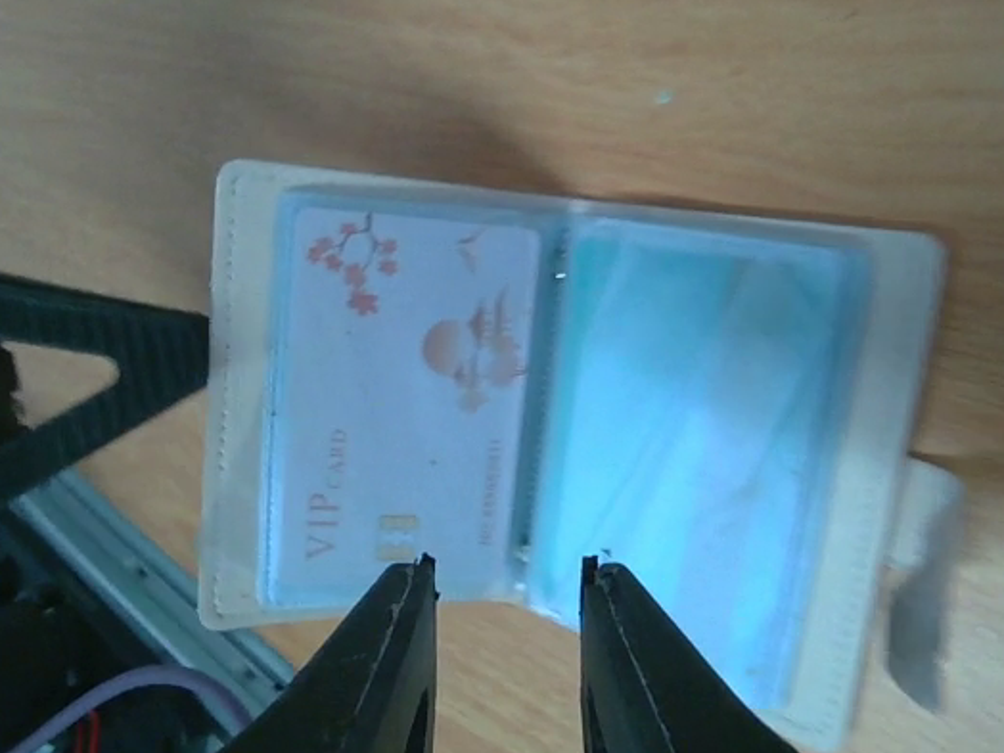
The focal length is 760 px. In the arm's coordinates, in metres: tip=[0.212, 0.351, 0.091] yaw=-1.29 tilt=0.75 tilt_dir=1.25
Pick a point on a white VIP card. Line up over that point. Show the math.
White VIP card: at (403, 322)
Spot straight below the gripper: (730, 486)
Gap right in the picture ≈ -0.059 m
Gap up in the picture ≈ 0.033 m
Picture right, in the arm's axes = (cos(yaw), sin(yaw)) = (cos(-1.29), sin(-1.29)) = (0.277, -0.961)
Picture up, in the arm's axes = (-sin(yaw), cos(yaw)) = (0.961, 0.277)
Move = gap right × picture right + gap up × picture up = -0.059 × (0.277, -0.961) + 0.033 × (0.961, 0.277) = (0.015, 0.066) m
Goal = tip + move = (0.212, 0.351) + (0.015, 0.066) = (0.227, 0.417) m
Distance to move = √(0.015² + 0.066²) = 0.068 m
Lined up to begin with (within 0.02 m)? 0.068 ≥ 0.02, so no
